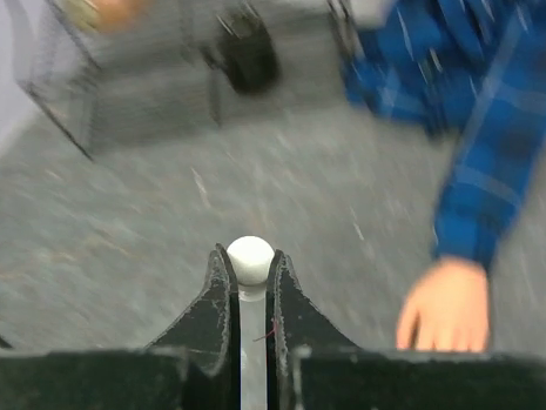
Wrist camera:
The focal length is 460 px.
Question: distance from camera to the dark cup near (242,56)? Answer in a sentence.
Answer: In camera coordinates, the dark cup near (242,56) has a depth of 65.1 centimetres.

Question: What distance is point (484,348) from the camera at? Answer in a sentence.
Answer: The z-distance from the camera to point (484,348) is 49.2 centimetres.

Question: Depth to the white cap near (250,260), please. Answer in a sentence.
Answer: The camera is separated from the white cap near (250,260) by 13.5 centimetres.

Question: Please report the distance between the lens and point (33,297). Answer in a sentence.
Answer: The scene depth at point (33,297) is 62.7 centimetres.

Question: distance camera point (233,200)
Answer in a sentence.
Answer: Measured from the camera, point (233,200) is 64.6 centimetres away.

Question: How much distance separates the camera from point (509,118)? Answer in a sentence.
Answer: Measured from the camera, point (509,118) is 56.3 centimetres away.

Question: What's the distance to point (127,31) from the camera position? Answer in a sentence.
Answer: The estimated depth of point (127,31) from the camera is 85.3 centimetres.

